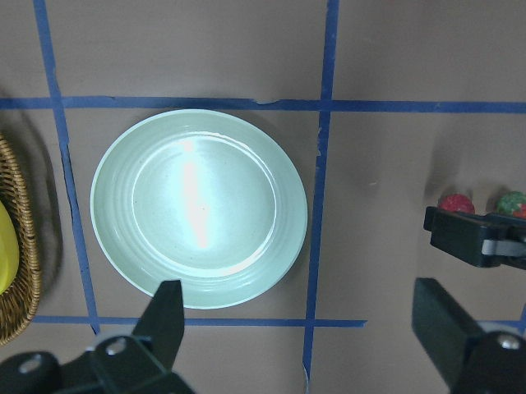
Q: Where does the basket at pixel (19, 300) sit laterally compared with the fingertips? Report lengths in m.
A: Roughly 0.269 meters left.
Q: How far away along the pointing direction is the plate at pixel (198, 201) from the gripper fingertips? Report lengths in m.
A: 0.207 meters more.
Q: Does the end effector need a leftward or rightward shift to align with the plate at pixel (198, 201)?
A: left
Q: Tell me how much farther the gripper must advance to line up with the basket. Report lengths in m.
A: Roughly 0.203 meters ahead of the tips.
